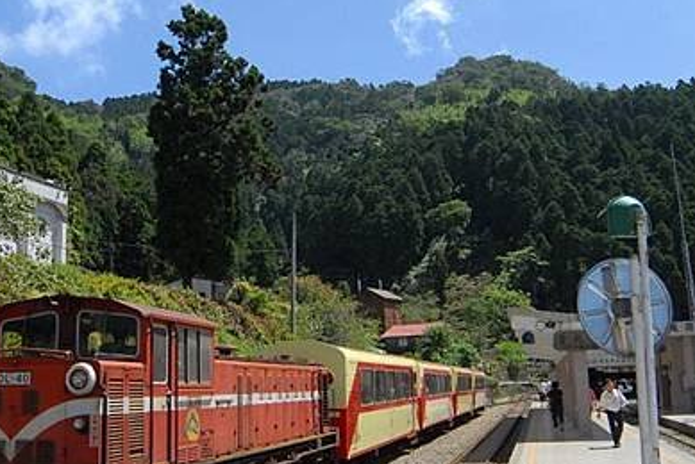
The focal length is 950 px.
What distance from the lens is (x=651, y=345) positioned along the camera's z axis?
19.8 ft

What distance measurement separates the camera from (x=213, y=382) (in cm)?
1233

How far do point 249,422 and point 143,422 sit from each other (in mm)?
4045

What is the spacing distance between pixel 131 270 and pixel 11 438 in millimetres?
59457

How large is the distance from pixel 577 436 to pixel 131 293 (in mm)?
15338

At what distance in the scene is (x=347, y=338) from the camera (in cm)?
5426

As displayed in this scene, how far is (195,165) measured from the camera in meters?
42.1

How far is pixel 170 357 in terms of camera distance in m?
10.9

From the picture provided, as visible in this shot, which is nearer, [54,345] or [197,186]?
[54,345]

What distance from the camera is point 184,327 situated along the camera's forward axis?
11.2m

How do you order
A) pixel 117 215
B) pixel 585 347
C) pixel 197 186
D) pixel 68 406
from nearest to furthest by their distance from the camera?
pixel 68 406 → pixel 585 347 → pixel 197 186 → pixel 117 215

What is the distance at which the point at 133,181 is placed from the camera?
7818cm

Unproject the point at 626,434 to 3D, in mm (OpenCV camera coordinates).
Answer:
(8623, 6287, 30408)

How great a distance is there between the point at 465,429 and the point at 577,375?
30.6ft

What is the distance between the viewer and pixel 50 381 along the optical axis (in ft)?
30.8

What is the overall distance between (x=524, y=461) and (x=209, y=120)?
25637 millimetres

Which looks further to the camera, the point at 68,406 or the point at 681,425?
the point at 681,425

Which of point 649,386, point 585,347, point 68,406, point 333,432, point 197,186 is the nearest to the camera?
point 649,386

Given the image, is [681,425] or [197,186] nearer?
[681,425]

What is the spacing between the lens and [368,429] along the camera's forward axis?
21.3 meters

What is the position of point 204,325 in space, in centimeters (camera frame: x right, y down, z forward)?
(-179, 117, 1186)

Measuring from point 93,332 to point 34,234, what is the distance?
12120mm

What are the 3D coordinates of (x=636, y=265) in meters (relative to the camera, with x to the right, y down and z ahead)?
(1.83, 0.21, 6.20)
